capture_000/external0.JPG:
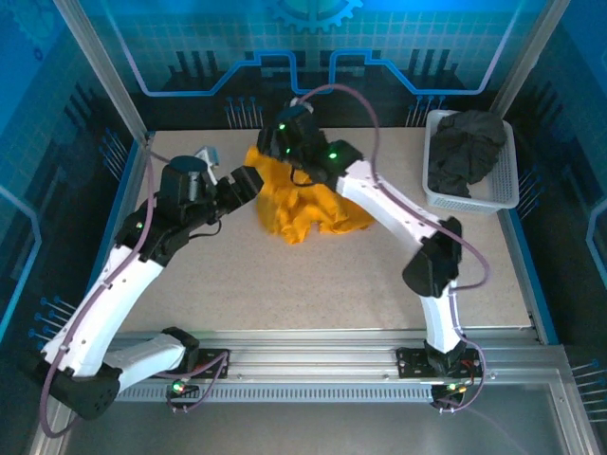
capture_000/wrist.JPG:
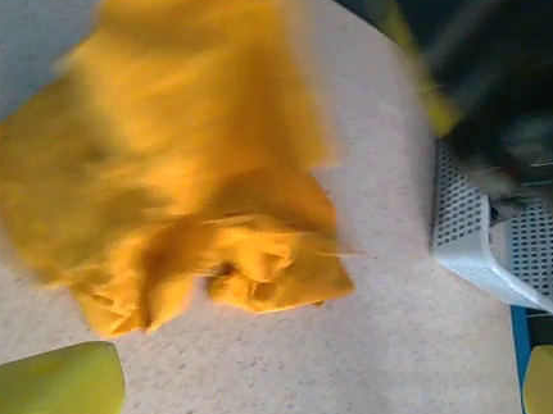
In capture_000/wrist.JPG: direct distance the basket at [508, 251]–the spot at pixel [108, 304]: 64 centimeters.
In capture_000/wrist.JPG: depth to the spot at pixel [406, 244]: 64 centimeters.
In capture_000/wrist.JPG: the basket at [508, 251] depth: 78 centimeters.
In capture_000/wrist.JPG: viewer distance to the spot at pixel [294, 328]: 49 centimeters.
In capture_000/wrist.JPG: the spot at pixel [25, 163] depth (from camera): 33 centimeters.
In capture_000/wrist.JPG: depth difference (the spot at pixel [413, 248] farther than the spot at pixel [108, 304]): 27 centimeters.
